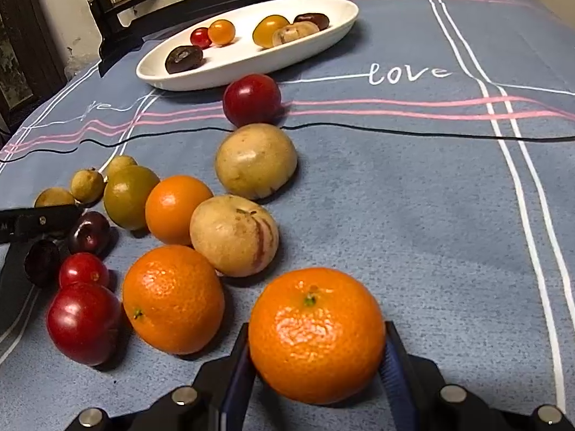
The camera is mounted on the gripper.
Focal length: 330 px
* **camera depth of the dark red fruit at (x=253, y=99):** 20 cm
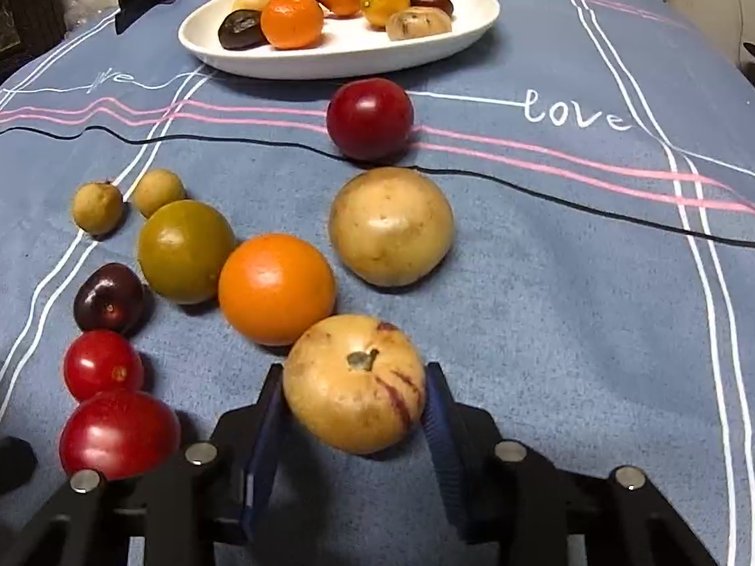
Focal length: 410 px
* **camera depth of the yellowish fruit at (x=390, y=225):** 14 cm
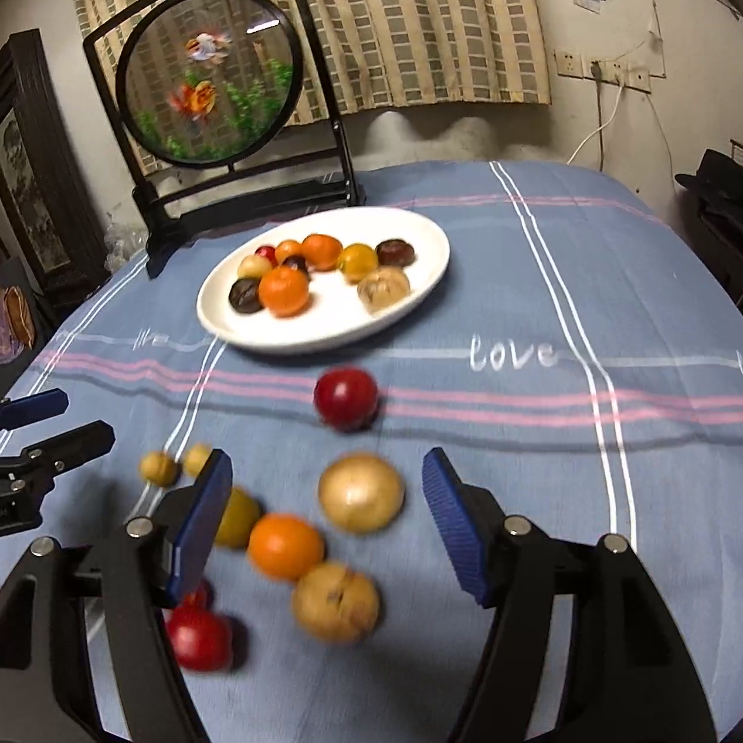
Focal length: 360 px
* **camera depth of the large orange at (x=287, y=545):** 16 cm
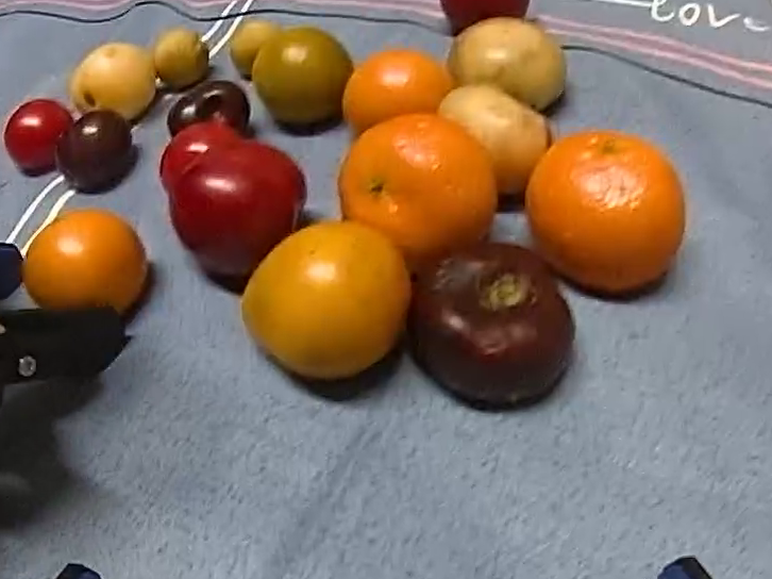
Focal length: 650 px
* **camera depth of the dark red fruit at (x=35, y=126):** 23 cm
